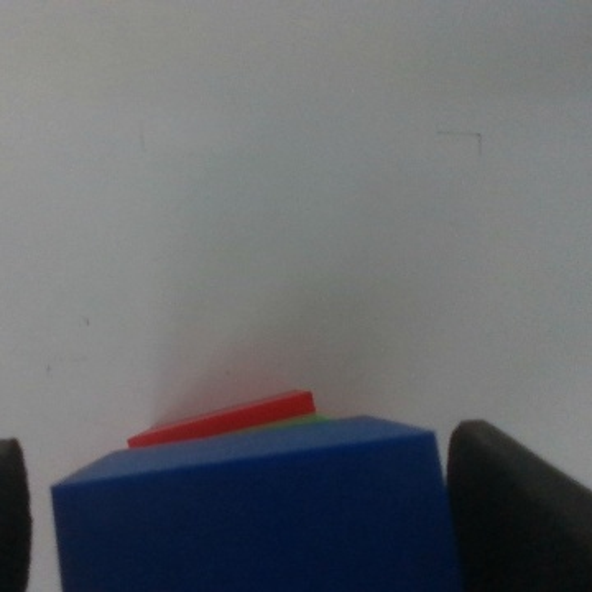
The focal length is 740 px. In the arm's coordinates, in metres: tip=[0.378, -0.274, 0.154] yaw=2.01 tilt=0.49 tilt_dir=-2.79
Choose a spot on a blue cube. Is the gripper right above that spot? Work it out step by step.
Blue cube: at (249, 510)
Spot straight below the gripper: (248, 490)
Gap right in the image ≈ -0.001 m
Gap up in the image ≈ 0.000 m
Image right, in the arm's axes = (cos(yaw), sin(yaw)) = (cos(2.01), sin(2.01)) = (-0.425, 0.905)
Image up, in the arm's axes = (-sin(yaw), cos(yaw)) = (-0.905, -0.425)
Move = gap right · image right + gap up · image up = -0.001 · (-0.425, 0.905) + 0.000 · (-0.905, -0.425) = (0.000, -0.001) m
New position = tip + move = (0.378, -0.274) + (0.000, -0.001) = (0.378, -0.275) m
Length of the move = √(0.000² + (-0.001)²) = 0.001 m
Lined up (within 0.02 m)? 0.001 < 0.02, so yes
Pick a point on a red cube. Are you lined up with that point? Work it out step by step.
Red cube: at (224, 418)
Spot straight below the gripper: (248, 490)
Gap right in the image ≈ 0.001 m
Gap up in the image ≈ 0.007 m
Image right, in the arm's axes = (cos(yaw), sin(yaw)) = (cos(2.01), sin(2.01)) = (-0.425, 0.905)
Image up, in the arm's axes = (-sin(yaw), cos(yaw)) = (-0.905, -0.425)
Move = gap right · image right + gap up · image up = 0.001 · (-0.425, 0.905) + 0.007 · (-0.905, -0.425) = (-0.007, -0.002) m
New position = tip + move = (0.378, -0.274) + (-0.007, -0.002) = (0.371, -0.276) m
Length of the move = √((-0.007)² + (-0.002)²) = 0.007 m
Lined up (within 0.02 m)? 0.007 < 0.02, so yes
